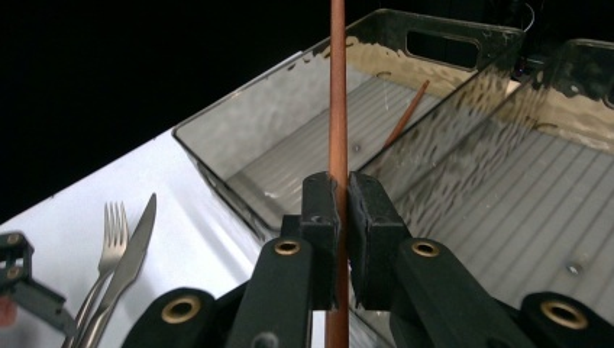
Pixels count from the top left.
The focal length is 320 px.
how far away is the point at column 520, row 87 from the camera in this shot
Report lengths in centimetres. A rough figure will do. Use a full sentence.
The depth of the point at column 520, row 87 is 21cm.

Distance to the point at column 212, row 212 exceeds distance to the point at column 177, row 138 by how much in centimetres? A rough figure will do. Use a full sentence.
The distance from the camera to the point at column 212, row 212 exceeds that to the point at column 177, row 138 by 4cm.

From where the camera sits, does the point at column 449, row 283 lie nearer than the point at column 181, row 228? (Y/N)
Y

For this image, determine the depth of the point at column 374, row 238. Report lengths in centimetres. A rough figure will do. Use a full sentence.
The distance from the camera to the point at column 374, row 238 is 7cm.

how far away is the point at column 80, row 110 from the camera in this shot
Report lengths in centimetres. A rough figure will do. Use a full sentence.
Looking through the camera, the point at column 80, row 110 is about 45cm away.

